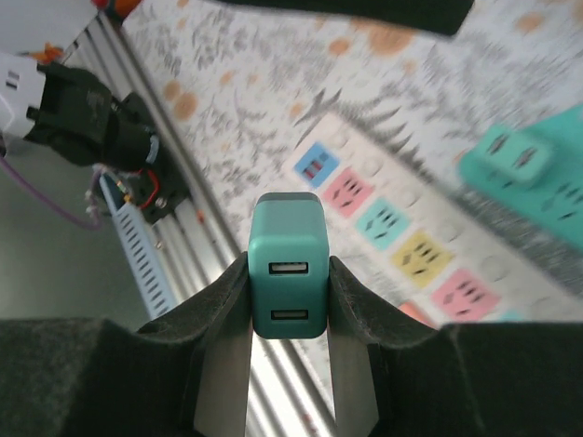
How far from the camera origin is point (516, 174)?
22.5cm

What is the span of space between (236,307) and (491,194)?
24.6 cm

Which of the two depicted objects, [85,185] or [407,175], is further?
[85,185]

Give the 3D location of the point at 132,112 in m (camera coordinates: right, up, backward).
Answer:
(-0.219, 0.146, -0.504)

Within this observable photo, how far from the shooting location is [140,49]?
0.545m

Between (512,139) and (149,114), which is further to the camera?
(149,114)

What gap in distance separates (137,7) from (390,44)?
428mm

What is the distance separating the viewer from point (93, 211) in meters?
0.503

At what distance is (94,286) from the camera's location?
0.484m

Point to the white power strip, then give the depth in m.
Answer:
(405, 240), 0.292 m

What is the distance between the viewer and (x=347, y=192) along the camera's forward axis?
12.68 inches

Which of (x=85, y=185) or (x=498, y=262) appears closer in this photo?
(x=498, y=262)

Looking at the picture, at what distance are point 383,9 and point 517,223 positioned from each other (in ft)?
0.809

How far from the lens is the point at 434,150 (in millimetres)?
326

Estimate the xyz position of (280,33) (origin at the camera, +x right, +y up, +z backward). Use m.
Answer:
(-0.013, 0.220, -0.432)

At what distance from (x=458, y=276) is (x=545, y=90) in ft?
0.571

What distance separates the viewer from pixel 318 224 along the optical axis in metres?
0.123

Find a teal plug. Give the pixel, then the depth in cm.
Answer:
(287, 267), 11.8 cm

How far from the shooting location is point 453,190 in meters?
0.313
